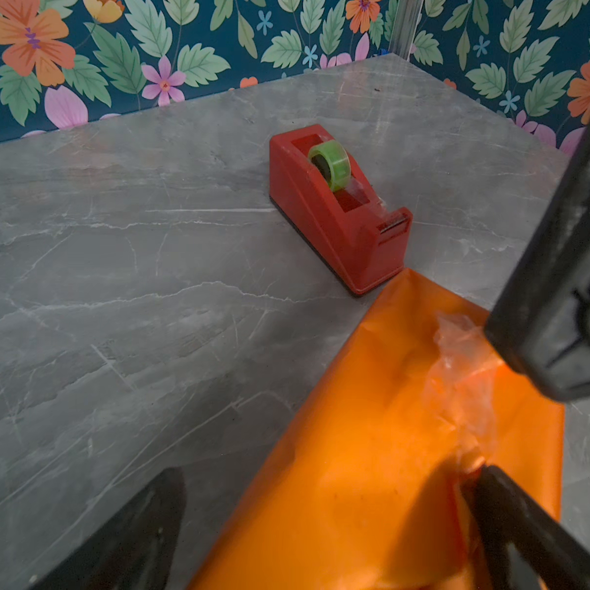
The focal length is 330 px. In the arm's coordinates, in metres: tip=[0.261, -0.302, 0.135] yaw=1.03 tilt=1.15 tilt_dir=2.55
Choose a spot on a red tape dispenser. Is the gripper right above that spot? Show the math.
Red tape dispenser: pixel (323, 195)
Going straight down, the gripper lands at: (336, 482)
Gap right in the picture ~ -0.002 m
Gap up in the picture ~ 0.216 m
Picture right, in the arm's axes = (cos(yaw), sin(yaw)) = (cos(1.03), sin(1.03)) = (0.515, 0.857)
Picture up, in the arm's axes = (-sin(yaw), cos(yaw)) = (-0.857, 0.515)
Move = gap right * picture right + gap up * picture up = -0.002 * (0.515, 0.857) + 0.216 * (-0.857, 0.515) = (-0.186, 0.110) m
New position = tip + move = (0.261, -0.302) + (-0.186, 0.110) = (0.075, -0.192) m
Distance to move = sqrt((-0.186)**2 + 0.110**2) = 0.216 m
Lined up (within 0.02 m)? 0.216 >= 0.02, so no
